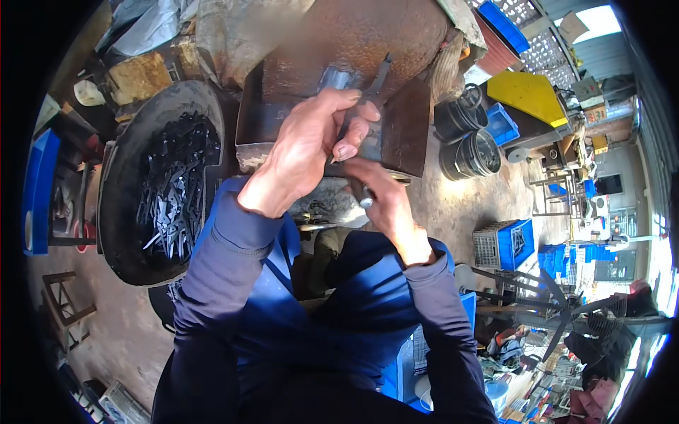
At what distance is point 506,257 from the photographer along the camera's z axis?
1.493 metres

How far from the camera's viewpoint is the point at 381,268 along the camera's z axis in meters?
0.407

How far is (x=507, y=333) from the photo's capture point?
1.370 metres

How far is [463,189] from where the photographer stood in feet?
6.156

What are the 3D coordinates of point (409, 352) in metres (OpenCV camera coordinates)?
(0.198, 0.499, 0.684)

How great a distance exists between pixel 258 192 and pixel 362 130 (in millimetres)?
118

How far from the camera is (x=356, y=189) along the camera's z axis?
30.7 cm

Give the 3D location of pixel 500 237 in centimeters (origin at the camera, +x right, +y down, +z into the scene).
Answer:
(122.2, 15.9, 153.5)

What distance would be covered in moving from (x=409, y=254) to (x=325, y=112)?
251mm

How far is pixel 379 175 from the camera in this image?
0.309m

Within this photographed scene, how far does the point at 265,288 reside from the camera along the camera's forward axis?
0.927 feet

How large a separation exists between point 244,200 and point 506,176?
3.022 m

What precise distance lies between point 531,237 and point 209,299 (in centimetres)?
241.6

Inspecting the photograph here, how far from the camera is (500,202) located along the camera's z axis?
216.3 cm

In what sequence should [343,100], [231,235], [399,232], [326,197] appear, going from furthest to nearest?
1. [326,197]
2. [399,232]
3. [231,235]
4. [343,100]

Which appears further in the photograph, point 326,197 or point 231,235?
point 326,197

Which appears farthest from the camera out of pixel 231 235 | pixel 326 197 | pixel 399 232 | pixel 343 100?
pixel 326 197

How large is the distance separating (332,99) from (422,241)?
0.870ft

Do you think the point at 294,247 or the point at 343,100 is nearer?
the point at 343,100

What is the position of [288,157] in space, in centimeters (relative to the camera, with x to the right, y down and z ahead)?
(-5.8, -5.3, 17.3)

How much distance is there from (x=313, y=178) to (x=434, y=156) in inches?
67.50

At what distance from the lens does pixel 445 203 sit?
5.693 ft

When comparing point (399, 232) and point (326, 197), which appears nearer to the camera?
point (399, 232)
